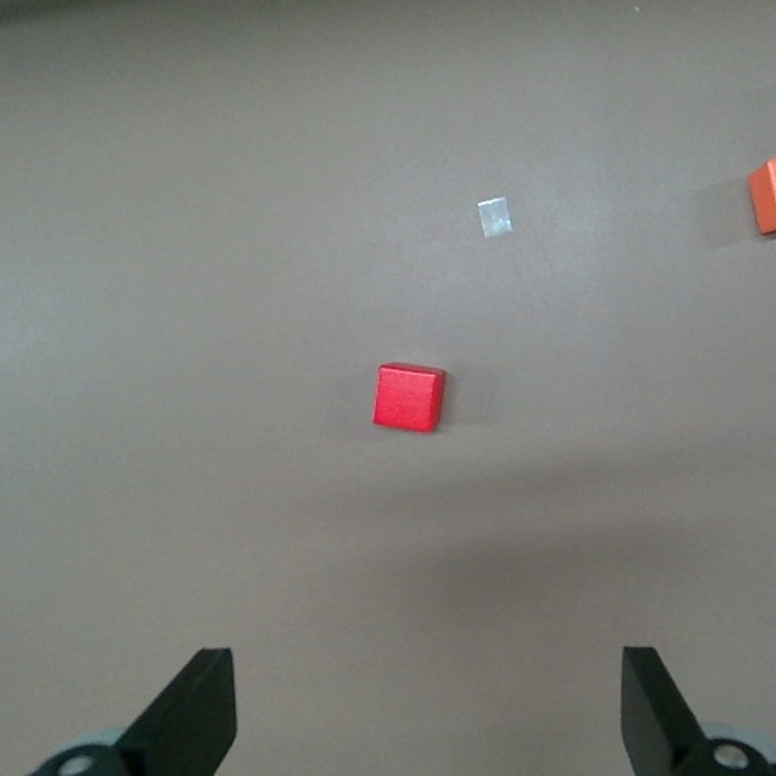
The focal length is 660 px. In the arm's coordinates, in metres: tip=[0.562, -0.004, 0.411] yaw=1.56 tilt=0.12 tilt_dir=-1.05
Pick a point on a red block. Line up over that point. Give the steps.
Red block: pixel (407, 388)
Going straight down, the gripper lands at: (510, 413)
Gap right in the picture ~ -0.080 m
Gap up in the picture ~ 0.028 m
Picture right, in the arm's axes = (cos(yaw), sin(yaw)) = (cos(1.56), sin(1.56)) = (0.011, 1.000)
Picture up, in the arm's axes = (-sin(yaw), cos(yaw)) = (-1.000, 0.011)
Move = gap right * picture right + gap up * picture up = -0.080 * (0.011, 1.000) + 0.028 * (-1.000, 0.011) = (-0.029, -0.080) m
New position = tip + move = (0.562, -0.004) + (-0.029, -0.080) = (0.533, -0.084) m
Length of the move = sqrt((-0.029)**2 + (-0.080)**2) = 0.085 m
Lined up to begin with (within 0.02 m)? 0.085 >= 0.02, so no
